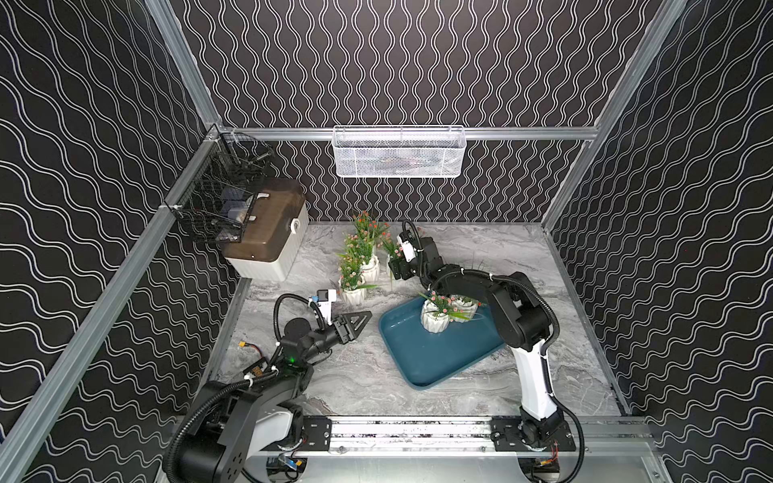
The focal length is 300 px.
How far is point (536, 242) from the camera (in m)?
1.170
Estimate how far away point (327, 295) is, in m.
0.763
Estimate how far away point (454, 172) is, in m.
0.929
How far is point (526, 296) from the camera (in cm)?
59.1
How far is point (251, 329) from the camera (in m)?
0.939
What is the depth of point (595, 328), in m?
0.985
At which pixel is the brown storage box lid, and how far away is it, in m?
(282, 199), 1.011 m
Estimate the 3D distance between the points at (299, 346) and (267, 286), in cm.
45.4
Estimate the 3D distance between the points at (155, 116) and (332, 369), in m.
0.777
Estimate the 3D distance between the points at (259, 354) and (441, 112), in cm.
91.8
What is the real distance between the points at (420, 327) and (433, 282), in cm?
21.5
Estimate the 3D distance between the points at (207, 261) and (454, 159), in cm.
82.6
